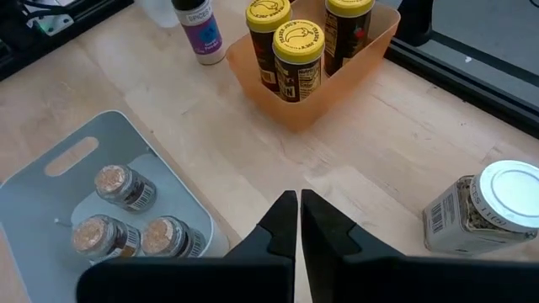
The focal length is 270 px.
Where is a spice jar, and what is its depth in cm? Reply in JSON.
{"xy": [124, 188], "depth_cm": 26.7}
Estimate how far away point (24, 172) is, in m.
0.262
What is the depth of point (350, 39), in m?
0.303
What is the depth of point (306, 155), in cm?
31.8
